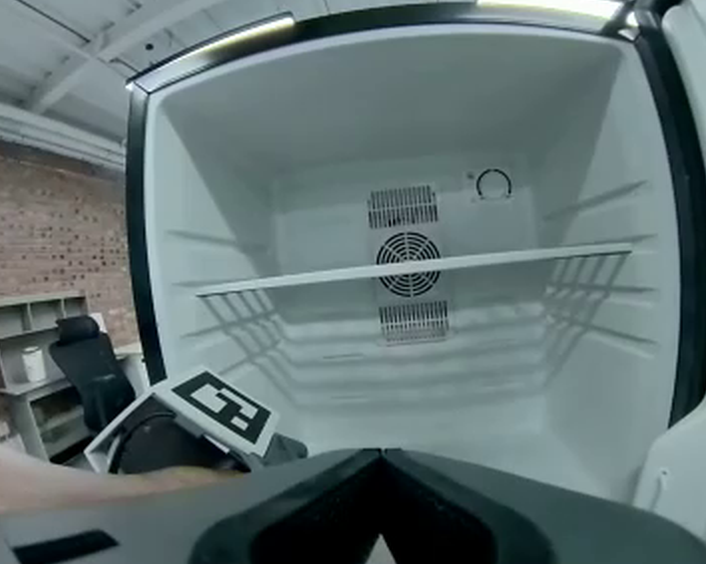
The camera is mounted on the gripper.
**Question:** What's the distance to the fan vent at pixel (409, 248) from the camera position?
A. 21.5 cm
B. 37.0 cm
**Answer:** B. 37.0 cm

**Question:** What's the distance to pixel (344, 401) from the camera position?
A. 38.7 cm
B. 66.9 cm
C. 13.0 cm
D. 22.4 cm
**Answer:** A. 38.7 cm

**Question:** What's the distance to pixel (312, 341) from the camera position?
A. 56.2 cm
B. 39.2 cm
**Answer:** B. 39.2 cm

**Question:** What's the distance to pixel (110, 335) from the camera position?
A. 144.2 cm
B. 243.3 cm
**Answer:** B. 243.3 cm

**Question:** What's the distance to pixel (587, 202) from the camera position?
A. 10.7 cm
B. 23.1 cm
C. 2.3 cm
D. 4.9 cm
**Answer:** B. 23.1 cm

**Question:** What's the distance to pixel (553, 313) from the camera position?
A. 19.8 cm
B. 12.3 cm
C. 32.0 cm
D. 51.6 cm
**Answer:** C. 32.0 cm

